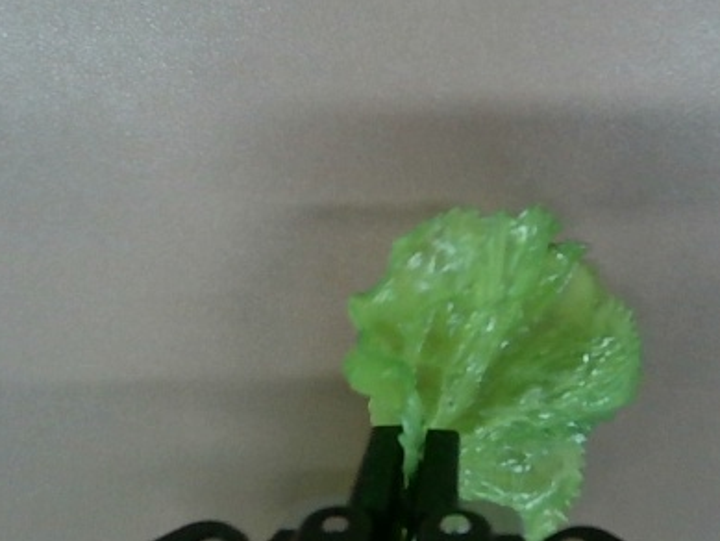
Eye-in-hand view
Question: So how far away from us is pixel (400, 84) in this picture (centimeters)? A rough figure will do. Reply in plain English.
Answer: Pixel (400, 84) has a depth from the camera of 19 centimeters.

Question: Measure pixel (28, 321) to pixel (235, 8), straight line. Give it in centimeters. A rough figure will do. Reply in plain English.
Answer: Straight-line distance, pixel (28, 321) to pixel (235, 8): 10 centimeters.

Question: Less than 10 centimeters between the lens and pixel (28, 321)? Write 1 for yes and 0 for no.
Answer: 0

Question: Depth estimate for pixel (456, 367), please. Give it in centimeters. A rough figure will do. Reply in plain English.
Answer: Pixel (456, 367) appears at a camera distance of 16 centimeters.

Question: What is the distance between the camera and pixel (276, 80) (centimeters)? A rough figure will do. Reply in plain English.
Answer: Pixel (276, 80) is at a depth of 19 centimeters.

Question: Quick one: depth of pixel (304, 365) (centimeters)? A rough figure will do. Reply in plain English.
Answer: In this image, the depth of pixel (304, 365) is roughly 21 centimeters.

